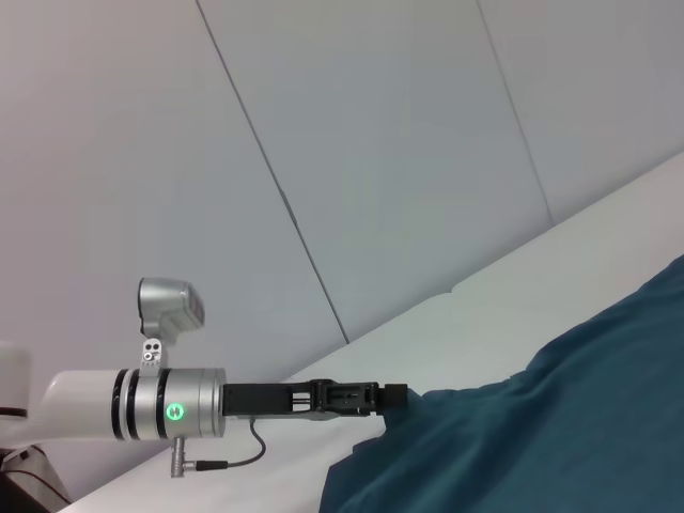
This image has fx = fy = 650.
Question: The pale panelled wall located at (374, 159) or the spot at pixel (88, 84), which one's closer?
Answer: the spot at pixel (88, 84)

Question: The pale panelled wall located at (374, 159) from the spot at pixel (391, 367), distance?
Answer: around 29.8 cm

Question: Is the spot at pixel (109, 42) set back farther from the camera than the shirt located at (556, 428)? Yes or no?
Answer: yes

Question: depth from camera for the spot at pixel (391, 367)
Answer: around 75.8 cm

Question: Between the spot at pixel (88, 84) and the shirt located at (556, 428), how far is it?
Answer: around 61.6 cm

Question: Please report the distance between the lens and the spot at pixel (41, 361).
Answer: around 77.1 cm

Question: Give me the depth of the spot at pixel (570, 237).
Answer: around 91.8 cm

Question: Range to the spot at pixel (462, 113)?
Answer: around 93.7 cm

